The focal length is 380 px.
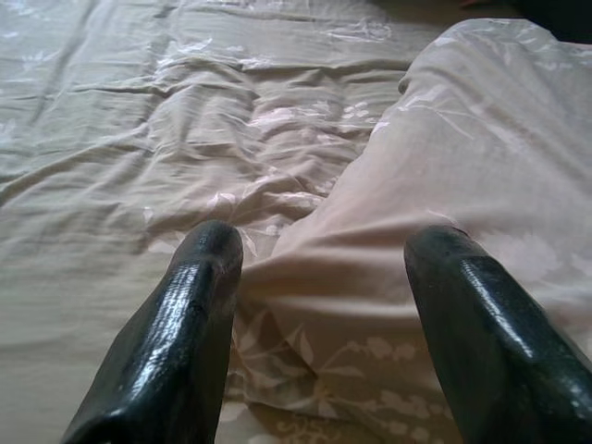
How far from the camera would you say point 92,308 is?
1.120ft

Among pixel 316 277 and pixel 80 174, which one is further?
pixel 80 174

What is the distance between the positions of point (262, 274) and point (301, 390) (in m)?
0.10

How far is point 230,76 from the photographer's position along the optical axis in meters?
0.62

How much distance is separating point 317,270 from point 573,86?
0.43 m

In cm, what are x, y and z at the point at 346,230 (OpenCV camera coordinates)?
(3.6, 0.7, 29.5)

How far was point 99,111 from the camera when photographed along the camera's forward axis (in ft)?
1.74

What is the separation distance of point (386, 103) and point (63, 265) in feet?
1.65

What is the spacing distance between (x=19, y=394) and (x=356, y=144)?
18.11 inches

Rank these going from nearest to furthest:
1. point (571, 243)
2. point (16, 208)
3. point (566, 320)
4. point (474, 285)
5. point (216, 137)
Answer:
point (474, 285) → point (566, 320) → point (571, 243) → point (16, 208) → point (216, 137)

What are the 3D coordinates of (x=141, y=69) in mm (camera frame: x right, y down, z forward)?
(-255, -244, 607)

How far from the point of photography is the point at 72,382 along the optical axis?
0.30 meters

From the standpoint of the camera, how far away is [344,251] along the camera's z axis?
0.923ft

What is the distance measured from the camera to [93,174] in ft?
1.48

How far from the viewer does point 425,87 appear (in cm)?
47.1

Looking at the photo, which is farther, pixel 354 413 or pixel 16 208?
pixel 16 208

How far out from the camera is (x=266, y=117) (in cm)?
56.5

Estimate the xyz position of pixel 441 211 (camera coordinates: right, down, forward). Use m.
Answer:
(0.117, -0.009, 0.316)

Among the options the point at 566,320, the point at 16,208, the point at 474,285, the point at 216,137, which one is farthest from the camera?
the point at 216,137

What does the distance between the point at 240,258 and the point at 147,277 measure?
0.997 ft

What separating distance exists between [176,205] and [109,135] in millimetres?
162

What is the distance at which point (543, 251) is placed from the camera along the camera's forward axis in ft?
0.96

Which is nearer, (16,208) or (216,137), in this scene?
(16,208)
